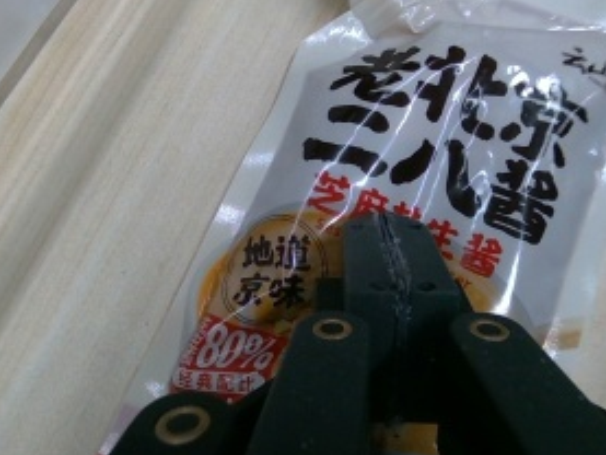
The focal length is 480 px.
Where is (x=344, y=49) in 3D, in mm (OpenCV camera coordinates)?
(11, -47, 123)

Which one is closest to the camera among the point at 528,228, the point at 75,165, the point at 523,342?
the point at 523,342

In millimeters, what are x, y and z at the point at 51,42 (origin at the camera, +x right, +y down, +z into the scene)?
(-67, -50, 132)

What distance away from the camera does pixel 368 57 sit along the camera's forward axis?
114 mm

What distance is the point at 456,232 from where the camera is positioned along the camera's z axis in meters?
0.10

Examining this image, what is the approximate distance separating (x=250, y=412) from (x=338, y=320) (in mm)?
17

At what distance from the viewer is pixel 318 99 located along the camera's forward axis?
0.11m

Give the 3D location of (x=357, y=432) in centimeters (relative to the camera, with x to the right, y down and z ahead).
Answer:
(0.6, 2.1, 5.0)

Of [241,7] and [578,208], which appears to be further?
[241,7]

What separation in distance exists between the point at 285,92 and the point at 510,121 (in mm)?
56

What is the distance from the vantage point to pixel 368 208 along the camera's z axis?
97 millimetres

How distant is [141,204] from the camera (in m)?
0.12

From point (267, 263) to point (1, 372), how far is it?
6.4 cm

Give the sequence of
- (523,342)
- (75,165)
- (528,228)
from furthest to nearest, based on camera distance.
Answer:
(75,165) > (528,228) > (523,342)

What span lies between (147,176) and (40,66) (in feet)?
0.14

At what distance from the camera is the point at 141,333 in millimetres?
111

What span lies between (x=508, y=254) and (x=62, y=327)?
0.10m

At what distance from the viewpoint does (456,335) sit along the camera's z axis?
0.215ft

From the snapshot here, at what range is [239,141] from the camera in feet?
0.41

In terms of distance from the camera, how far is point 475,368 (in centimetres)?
5.9

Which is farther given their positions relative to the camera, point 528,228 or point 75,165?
point 75,165

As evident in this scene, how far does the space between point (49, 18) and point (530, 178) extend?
12.7cm
